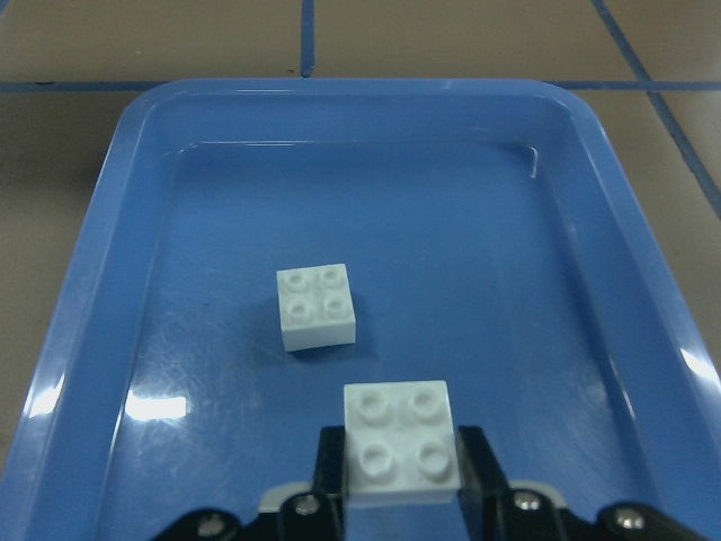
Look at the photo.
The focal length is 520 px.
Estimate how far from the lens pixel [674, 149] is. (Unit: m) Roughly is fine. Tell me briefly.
Roughly 0.33 meters from the viewpoint.
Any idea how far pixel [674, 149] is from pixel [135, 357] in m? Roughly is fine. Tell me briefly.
roughly 0.33 meters
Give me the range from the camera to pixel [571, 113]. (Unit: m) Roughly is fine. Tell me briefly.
It's 0.30 meters away.
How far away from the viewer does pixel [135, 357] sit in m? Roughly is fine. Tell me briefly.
0.23 meters from the camera.
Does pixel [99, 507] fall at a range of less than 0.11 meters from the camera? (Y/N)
N
